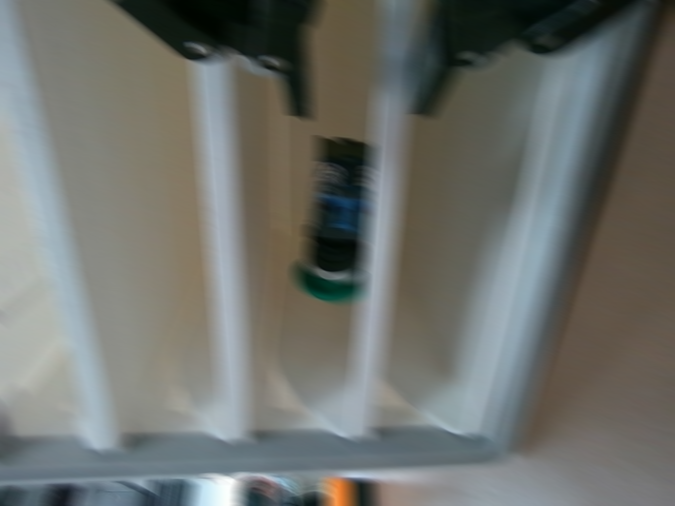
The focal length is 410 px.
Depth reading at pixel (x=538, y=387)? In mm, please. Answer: Around 206 millimetres.
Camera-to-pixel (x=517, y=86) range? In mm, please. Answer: It's 188 millimetres away.
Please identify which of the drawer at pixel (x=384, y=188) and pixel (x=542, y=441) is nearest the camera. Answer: The drawer at pixel (x=384, y=188) is in front.
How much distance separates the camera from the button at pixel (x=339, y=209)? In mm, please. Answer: Roughly 182 millimetres from the viewpoint.
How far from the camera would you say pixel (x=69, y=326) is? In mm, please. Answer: 178 millimetres or so.
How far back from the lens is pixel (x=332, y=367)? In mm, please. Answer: Around 255 millimetres.
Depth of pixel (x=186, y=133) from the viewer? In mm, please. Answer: Its depth is about 295 millimetres.
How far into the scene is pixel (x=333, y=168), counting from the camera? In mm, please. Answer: It's about 176 millimetres away.
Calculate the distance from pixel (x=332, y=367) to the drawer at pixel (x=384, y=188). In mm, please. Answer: About 137 millimetres apart.
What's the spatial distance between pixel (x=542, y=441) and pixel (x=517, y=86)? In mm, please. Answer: Roughly 172 millimetres.
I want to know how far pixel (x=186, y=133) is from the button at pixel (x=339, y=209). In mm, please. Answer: Just about 170 millimetres.
